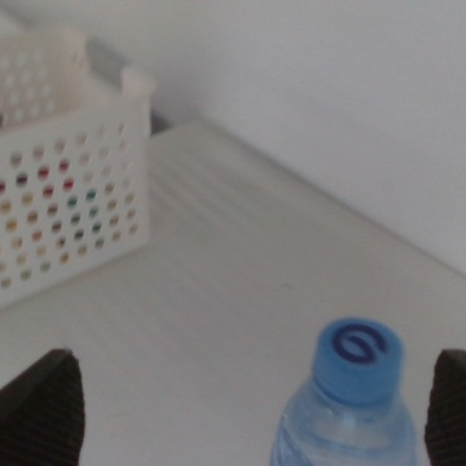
Is the target, the blue cap, left or right of where the fingers are?
right
Question for the scene: gripper goes 0.1 metres ahead in its facing direction — is the blue cap still beyond it? (Y/N)
N
Relative to my gripper, is the bottle on the left or the right?
right
For alignment with the bottle, how much vertical motion in the tool frame does the gripper need (m)? Leave out the unit. Count down as positive.
0.067
Determine if the end effector, advanced 0.05 metres along its pointing direction, would still be short of the bottle. (Y/N)
Y
